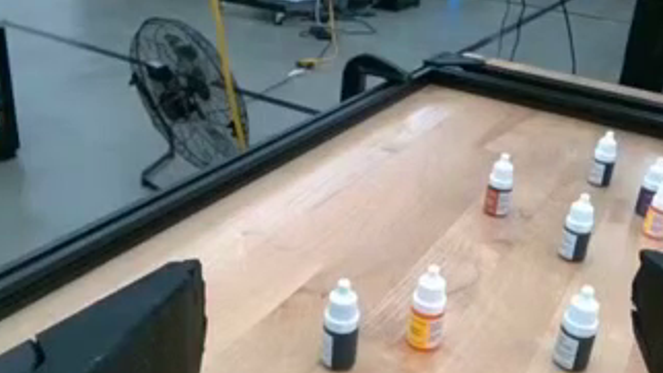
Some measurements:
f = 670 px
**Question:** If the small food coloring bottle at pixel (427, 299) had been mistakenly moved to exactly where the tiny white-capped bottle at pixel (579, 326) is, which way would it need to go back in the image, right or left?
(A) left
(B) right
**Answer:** (A) left

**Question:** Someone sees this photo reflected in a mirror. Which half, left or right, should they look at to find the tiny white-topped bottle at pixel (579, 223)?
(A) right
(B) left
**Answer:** (B) left

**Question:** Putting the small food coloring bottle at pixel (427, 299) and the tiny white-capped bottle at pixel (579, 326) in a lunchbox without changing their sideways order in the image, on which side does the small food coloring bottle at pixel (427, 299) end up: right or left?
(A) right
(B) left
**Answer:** (B) left

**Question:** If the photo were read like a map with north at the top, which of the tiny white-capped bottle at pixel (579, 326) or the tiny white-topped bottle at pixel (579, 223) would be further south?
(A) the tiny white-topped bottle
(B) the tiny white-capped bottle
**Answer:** (B) the tiny white-capped bottle

